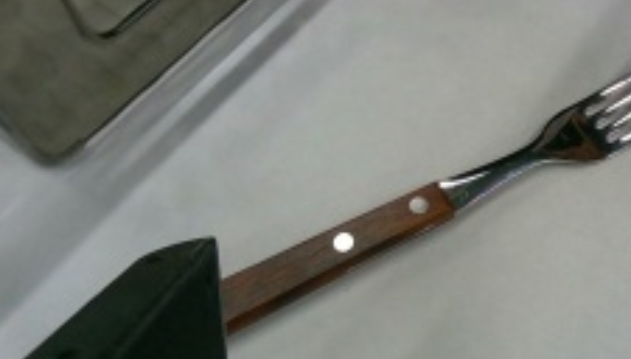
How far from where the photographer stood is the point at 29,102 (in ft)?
0.635

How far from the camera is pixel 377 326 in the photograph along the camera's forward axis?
183mm

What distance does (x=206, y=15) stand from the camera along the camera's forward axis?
9.21 inches

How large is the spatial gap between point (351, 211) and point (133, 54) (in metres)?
0.088

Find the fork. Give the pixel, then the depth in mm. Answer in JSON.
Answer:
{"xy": [489, 178], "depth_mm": 199}

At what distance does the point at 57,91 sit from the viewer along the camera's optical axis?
0.198 metres

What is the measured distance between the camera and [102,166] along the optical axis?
0.219 metres

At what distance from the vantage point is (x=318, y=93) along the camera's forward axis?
227 mm

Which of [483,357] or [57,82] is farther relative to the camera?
[57,82]

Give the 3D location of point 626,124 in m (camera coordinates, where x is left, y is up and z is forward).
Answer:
(-0.114, 0.020, 0.210)

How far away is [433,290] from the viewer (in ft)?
0.615

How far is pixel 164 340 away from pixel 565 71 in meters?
0.195

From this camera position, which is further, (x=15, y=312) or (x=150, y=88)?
(x=150, y=88)

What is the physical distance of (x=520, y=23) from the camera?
23.8 cm

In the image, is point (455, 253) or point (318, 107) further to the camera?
point (318, 107)

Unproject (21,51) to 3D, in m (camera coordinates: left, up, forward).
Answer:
(0.078, 0.034, 0.181)

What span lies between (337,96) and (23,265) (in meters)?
0.116
